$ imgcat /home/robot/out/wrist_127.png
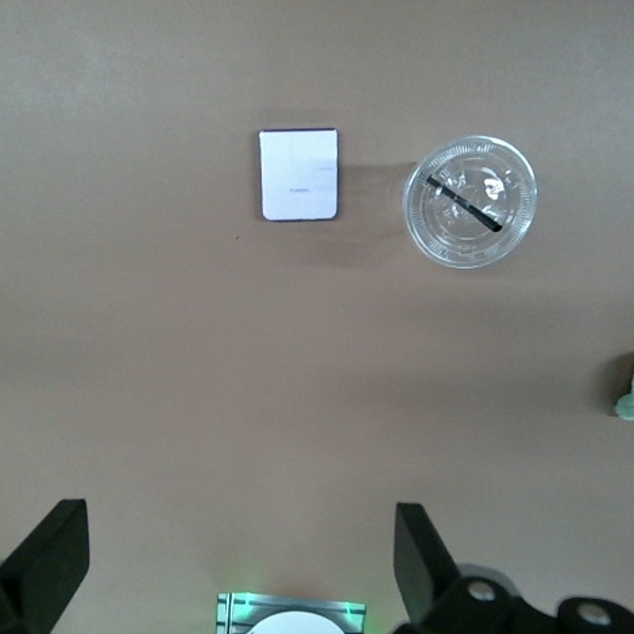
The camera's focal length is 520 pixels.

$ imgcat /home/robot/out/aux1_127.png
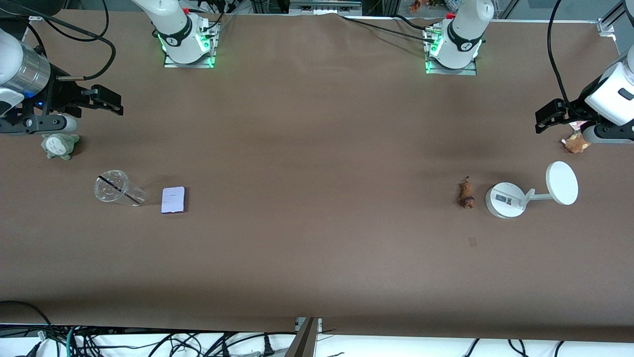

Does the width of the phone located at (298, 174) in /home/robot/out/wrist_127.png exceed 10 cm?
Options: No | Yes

No

